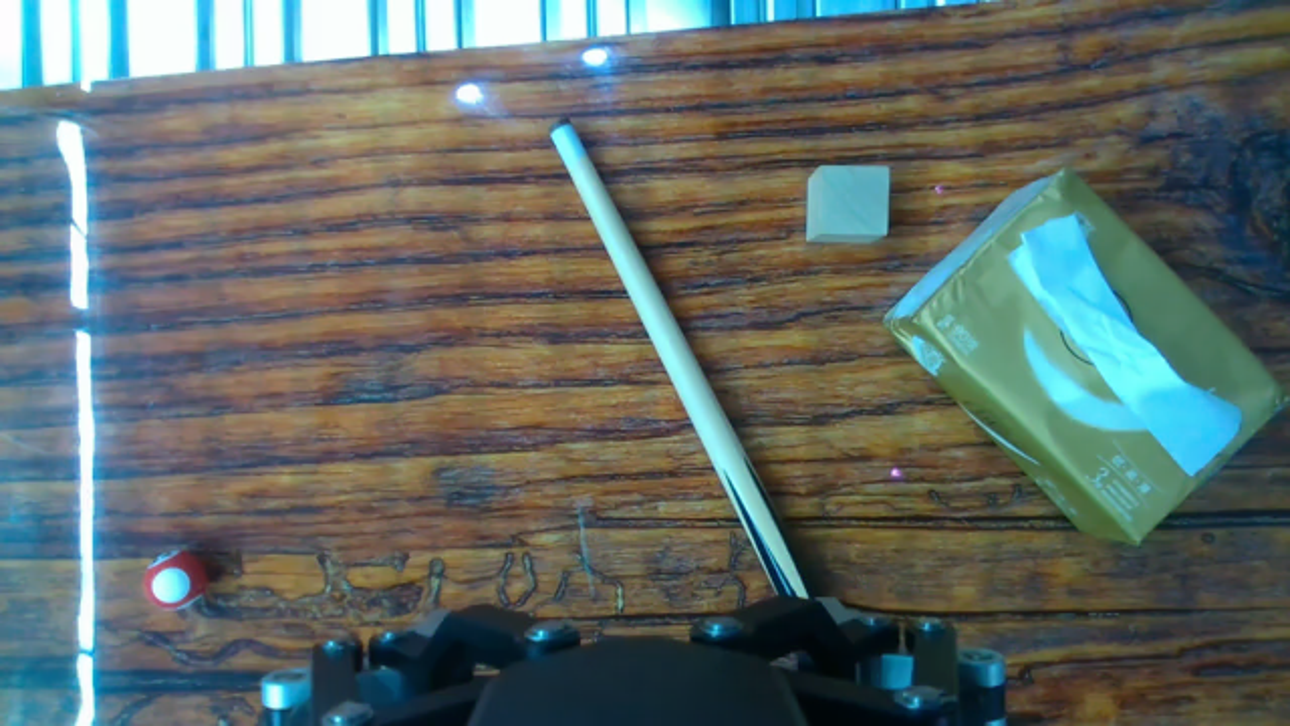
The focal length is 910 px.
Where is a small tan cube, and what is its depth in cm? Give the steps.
Pixel: (849, 190)
Opposite edges: (807, 203), (887, 203)
Size in pixels = 887 - 807 = 80 px
Actual size ≈ 3.5 cm
Distance = focal length × actual size / size in pixels = 910 × 3.5 / 80 = 39.8 cm
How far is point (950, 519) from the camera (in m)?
0.43
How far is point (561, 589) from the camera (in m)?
0.42
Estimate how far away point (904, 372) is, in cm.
42.6
